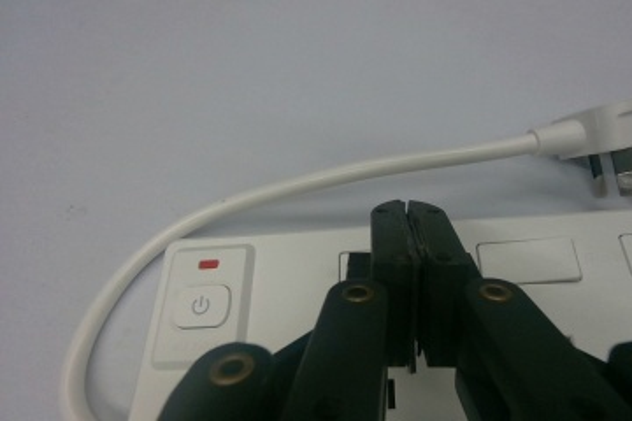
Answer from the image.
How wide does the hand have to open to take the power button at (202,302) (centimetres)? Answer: Approximately 1.7 centimetres.
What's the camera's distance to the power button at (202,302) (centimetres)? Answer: The power button at (202,302) sits about 12.1 centimetres away.
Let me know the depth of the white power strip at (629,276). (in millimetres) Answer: Maybe 113 millimetres.
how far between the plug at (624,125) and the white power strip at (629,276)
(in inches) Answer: Close to 1.9 inches.
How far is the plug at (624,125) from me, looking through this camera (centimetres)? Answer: About 12.4 centimetres.
